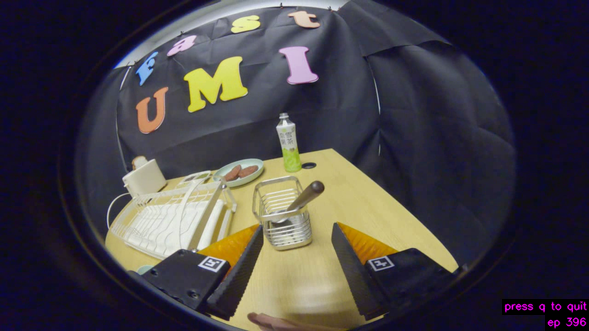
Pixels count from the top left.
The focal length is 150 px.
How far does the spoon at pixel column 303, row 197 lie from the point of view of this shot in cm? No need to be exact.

13 cm

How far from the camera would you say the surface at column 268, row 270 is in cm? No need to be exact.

17 cm

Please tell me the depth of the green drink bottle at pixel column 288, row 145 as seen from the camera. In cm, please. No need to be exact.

45 cm

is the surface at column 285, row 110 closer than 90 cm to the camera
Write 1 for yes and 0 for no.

1

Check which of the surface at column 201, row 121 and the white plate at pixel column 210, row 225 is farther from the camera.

the surface at column 201, row 121

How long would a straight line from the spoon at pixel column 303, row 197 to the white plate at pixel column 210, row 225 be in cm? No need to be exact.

26 cm

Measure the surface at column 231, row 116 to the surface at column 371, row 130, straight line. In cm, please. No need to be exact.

77 cm

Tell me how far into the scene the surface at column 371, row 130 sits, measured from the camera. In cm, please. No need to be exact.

77 cm

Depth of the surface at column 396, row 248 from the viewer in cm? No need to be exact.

16 cm

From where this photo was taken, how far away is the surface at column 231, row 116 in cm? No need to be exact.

65 cm

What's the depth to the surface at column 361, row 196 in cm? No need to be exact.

31 cm

